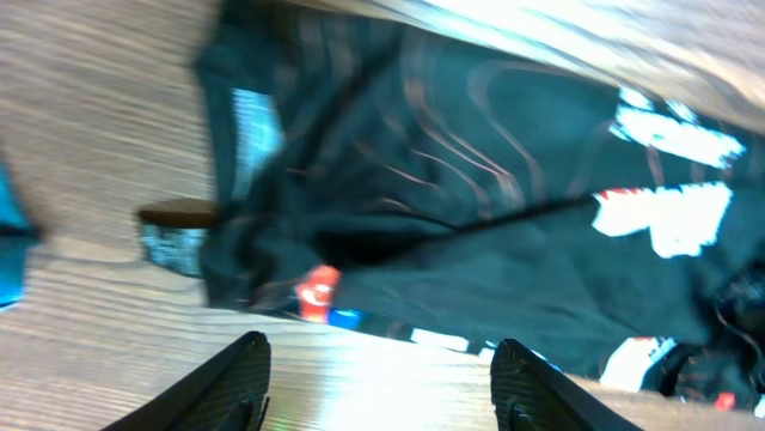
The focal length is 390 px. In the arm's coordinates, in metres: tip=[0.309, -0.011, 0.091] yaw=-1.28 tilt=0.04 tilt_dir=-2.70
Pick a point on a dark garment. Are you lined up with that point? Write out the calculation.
Dark garment: pixel (436, 172)
Going straight down, the gripper lands at: (381, 203)
Offset right in the image: about 0.024 m
Offset up in the image: about 0.013 m
Image right, in the arm's axes = (cos(yaw), sin(yaw)) = (cos(-1.28), sin(-1.28)) = (0.287, -0.958)
Image up, in the arm's axes = (-sin(yaw), cos(yaw)) = (0.958, 0.287)
Move = offset right * image right + offset up * image up = 0.024 * (0.287, -0.958) + 0.013 * (0.958, 0.287) = (0.019, -0.019) m
New position = tip + move = (0.309, -0.011) + (0.019, -0.019) = (0.328, -0.030) m
Distance to move = sqrt(0.019^2 + (-0.019)^2) = 0.027 m
Lined up (within 0.02 m)? 0.027 >= 0.02, so no
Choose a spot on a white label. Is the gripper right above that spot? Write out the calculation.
White label: pixel (423, 337)
Going straight down, the gripper lands at: (381, 203)
Offset right in the image: about 0.025 m
Offset up in the image: about -0.091 m
Image right, in the arm's axes = (cos(yaw), sin(yaw)) = (cos(-1.28), sin(-1.28)) = (0.287, -0.958)
Image up, in the arm's axes = (-sin(yaw), cos(yaw)) = (0.958, 0.287)
Move = offset right * image right + offset up * image up = 0.025 * (0.287, -0.958) + (-0.091) * (0.958, 0.287) = (-0.080, -0.050) m
New position = tip + move = (0.309, -0.011) + (-0.080, -0.050) = (0.229, -0.061) m
Distance to move = sqrt((-0.080)^2 + (-0.050)^2) = 0.094 m
Lined up (within 0.02 m)? 0.094 >= 0.02, so no
